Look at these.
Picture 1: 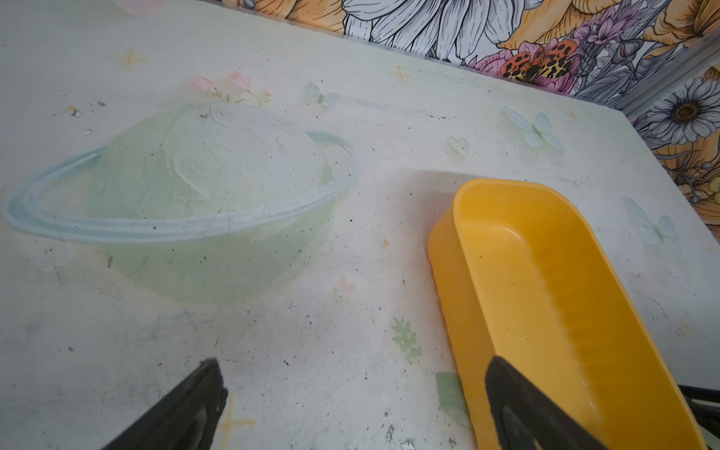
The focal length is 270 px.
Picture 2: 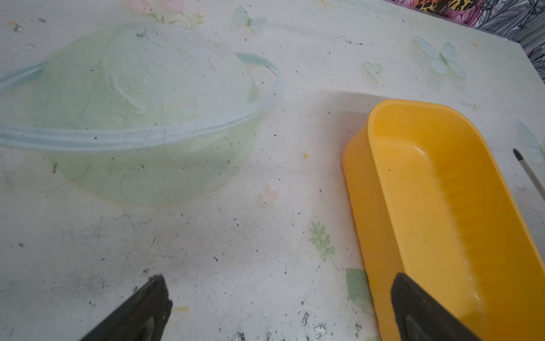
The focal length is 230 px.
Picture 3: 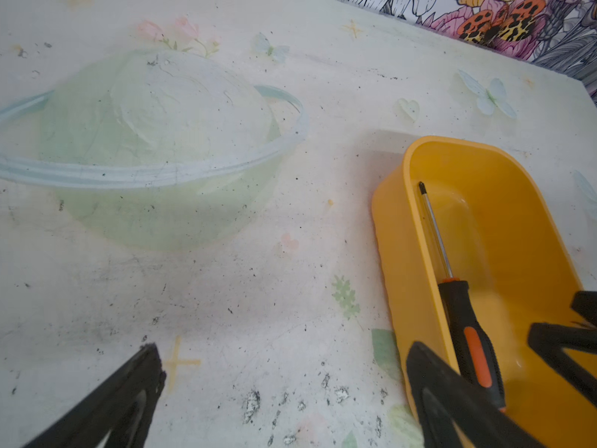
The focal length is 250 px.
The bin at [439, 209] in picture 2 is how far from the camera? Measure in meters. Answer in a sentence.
The range from the camera to the bin at [439, 209] in picture 2 is 0.278 meters.
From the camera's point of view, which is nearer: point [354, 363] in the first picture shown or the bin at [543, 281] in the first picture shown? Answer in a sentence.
Looking at point [354, 363] in the first picture shown and the bin at [543, 281] in the first picture shown, the camera sits closer to point [354, 363] in the first picture shown.
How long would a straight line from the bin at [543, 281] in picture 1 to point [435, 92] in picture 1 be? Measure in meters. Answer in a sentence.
Measured in 3D, the distance from the bin at [543, 281] in picture 1 to point [435, 92] in picture 1 is 0.297 meters.
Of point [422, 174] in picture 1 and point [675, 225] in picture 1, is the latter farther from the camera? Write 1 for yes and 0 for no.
1
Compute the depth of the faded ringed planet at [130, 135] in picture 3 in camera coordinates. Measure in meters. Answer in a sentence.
The range from the camera to the faded ringed planet at [130, 135] in picture 3 is 0.210 meters.
